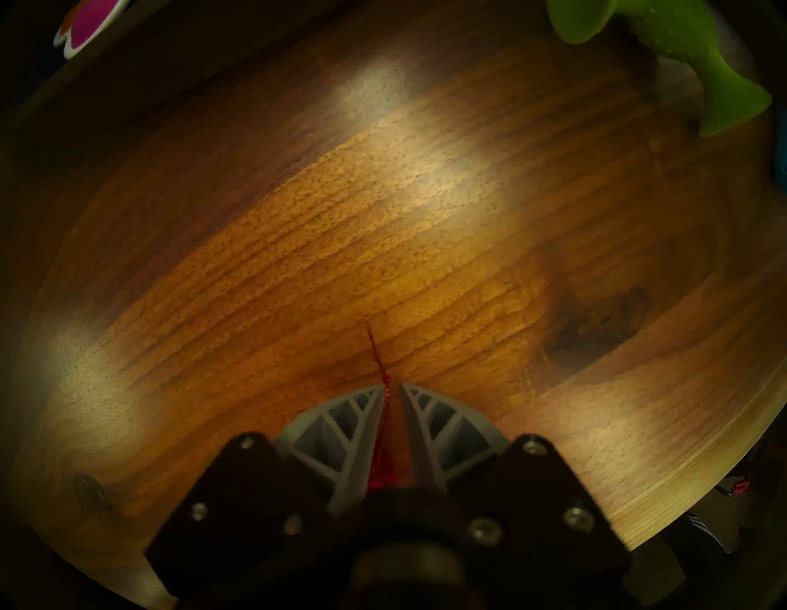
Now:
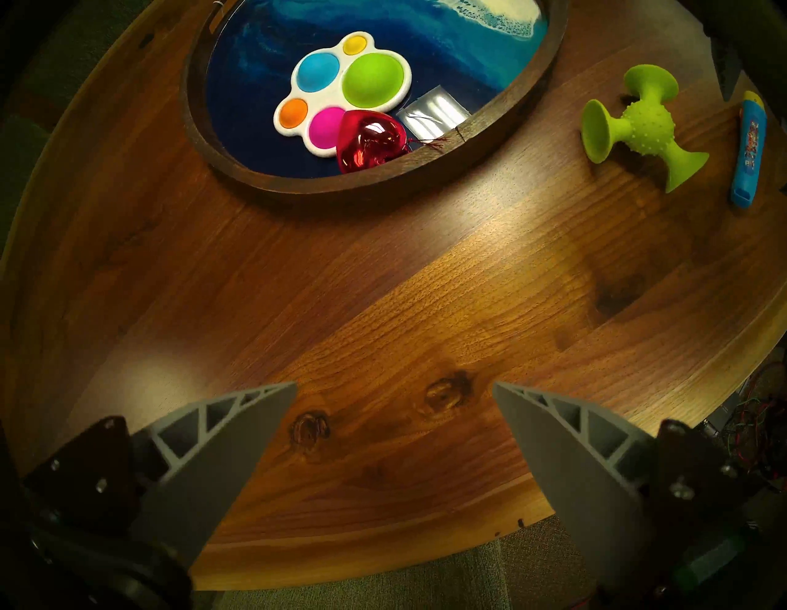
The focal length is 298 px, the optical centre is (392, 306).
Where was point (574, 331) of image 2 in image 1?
[497, 399]
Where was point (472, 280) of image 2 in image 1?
[293, 284]
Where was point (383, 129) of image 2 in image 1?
out of view
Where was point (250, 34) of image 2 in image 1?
out of view
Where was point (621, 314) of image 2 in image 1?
[593, 369]
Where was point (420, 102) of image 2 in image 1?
out of view
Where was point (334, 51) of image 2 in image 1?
out of view
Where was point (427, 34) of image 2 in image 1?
out of view
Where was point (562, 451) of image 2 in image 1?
on the gripper
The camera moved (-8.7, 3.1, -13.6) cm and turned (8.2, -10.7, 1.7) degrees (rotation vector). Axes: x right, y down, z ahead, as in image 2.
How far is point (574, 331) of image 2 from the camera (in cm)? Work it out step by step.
Same point in image 1: (497, 399)
Lens distortion: small
Without the rotation = (497, 399) rotated by (-8.2, 10.7, -1.7) degrees = (578, 455)
Parallax in y = 455 − 331 = 124 px
Pixels from centre = 455 − 306 = 149 px
Depth = (focal length × move down − pixels from centre × move ahead) ÷ parallax = (298 × 3.1 − 149 × (-13.6)) ÷ 124 = (923.8 − (-2026.4)) ÷ 124 = 2950.2 ÷ 124 = 23.8 cm
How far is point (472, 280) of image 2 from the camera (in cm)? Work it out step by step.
Same point in image 1: (293, 284)
Lens distortion: small
Without the rotation = (293, 284) rotated by (-8.2, 10.7, -1.7) degrees = (352, 329)
Parallax in x = 352 − 472 = -120 px
Pixels from centre = 352 − 392 = -40 px
Depth = (focal length × move right − pixels from centre × move ahead) ÷ parallax = (298 × (-8.7) − (-40) × (-13.6)) ÷ (-120) = (-2592.6 − 544) ÷ (-120) = -3136.6 ÷ (-120) = 26.1 cm
